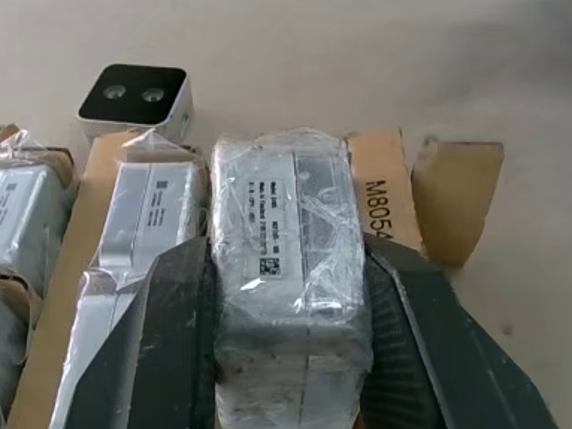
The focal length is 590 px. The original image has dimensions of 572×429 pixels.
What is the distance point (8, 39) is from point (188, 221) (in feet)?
0.660

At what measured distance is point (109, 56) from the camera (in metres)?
0.285

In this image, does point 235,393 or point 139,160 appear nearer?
point 235,393

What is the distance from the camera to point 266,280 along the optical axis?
0.082 meters

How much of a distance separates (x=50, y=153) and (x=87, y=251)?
3.7 cm

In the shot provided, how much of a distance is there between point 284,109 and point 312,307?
0.188 meters

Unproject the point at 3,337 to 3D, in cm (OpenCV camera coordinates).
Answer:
(-7.4, 3.2, 14.9)

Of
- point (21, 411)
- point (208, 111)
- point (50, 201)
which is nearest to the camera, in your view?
point (21, 411)

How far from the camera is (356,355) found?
0.080m

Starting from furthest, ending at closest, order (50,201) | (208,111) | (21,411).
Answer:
(208,111) → (50,201) → (21,411)

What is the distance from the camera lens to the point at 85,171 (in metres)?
0.197

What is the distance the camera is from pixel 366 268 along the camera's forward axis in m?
0.085

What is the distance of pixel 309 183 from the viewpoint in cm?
9.4

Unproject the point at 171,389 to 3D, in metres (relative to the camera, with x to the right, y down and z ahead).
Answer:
(-0.012, 0.019, 0.062)

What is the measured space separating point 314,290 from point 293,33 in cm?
23.7

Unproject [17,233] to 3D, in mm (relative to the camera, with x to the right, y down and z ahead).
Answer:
(-76, 6, 161)

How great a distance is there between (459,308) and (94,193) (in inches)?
5.53

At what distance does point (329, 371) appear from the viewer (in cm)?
8.2

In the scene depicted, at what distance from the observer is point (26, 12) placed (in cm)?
31.3

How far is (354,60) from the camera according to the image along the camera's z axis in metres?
0.281

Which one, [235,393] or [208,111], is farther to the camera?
[208,111]

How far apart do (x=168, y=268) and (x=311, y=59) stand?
0.215 m

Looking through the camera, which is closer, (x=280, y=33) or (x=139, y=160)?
(x=139, y=160)
